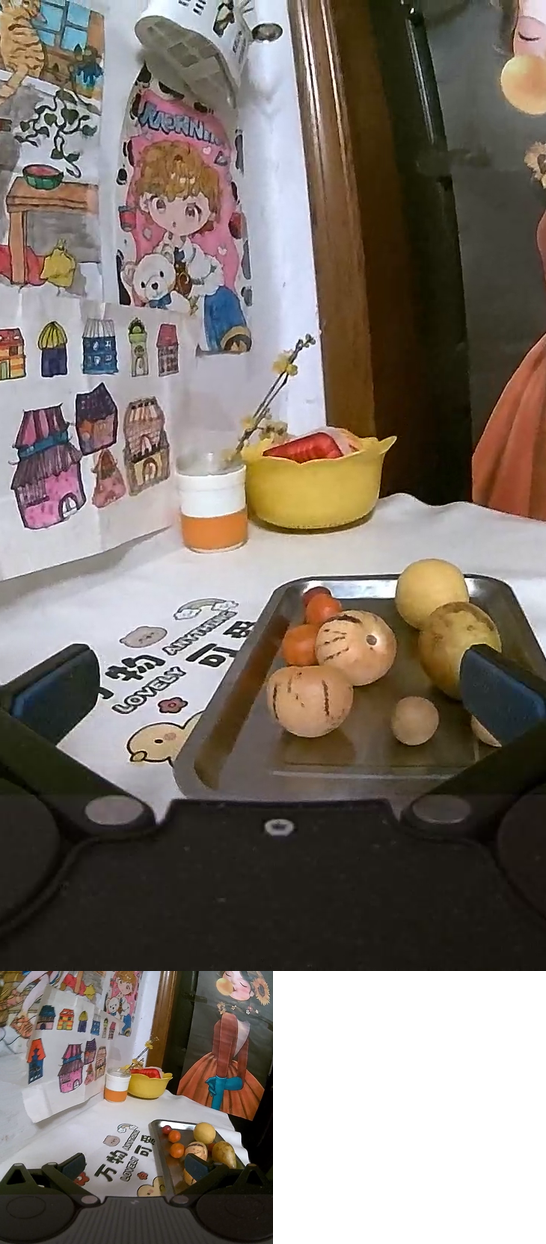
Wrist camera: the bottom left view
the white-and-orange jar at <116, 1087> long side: 11.9 cm
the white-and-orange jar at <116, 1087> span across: 7.9 cm
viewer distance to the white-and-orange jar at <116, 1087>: 49.9 cm
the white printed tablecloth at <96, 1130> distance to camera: 35.6 cm
